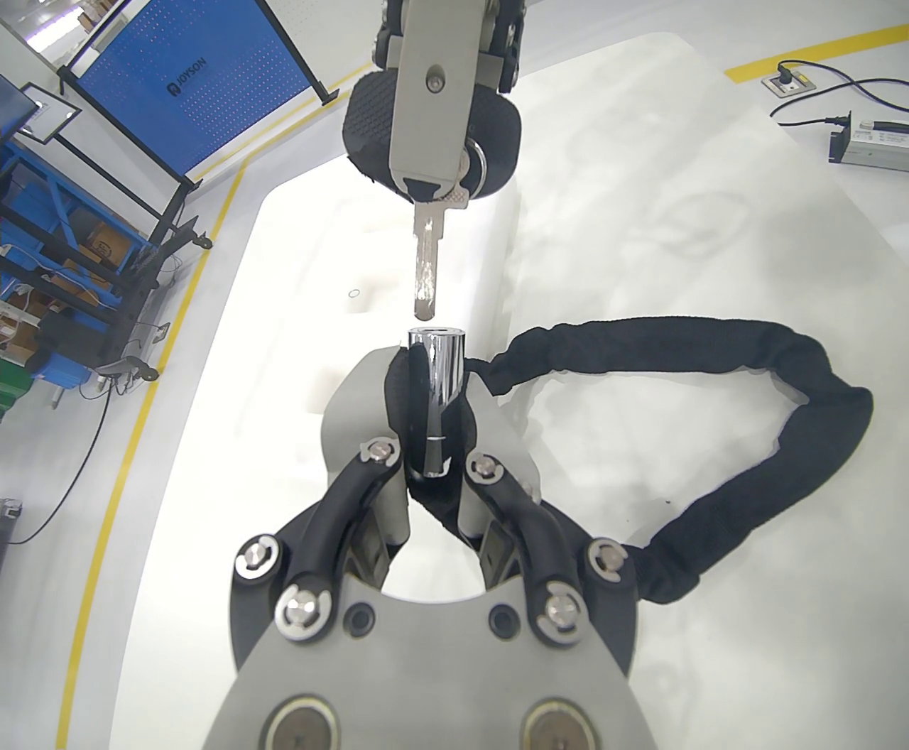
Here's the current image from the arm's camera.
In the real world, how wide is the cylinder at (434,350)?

About 0.6 inches.

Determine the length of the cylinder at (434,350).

About 1.9 inches.

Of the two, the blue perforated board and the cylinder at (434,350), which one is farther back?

The blue perforated board.

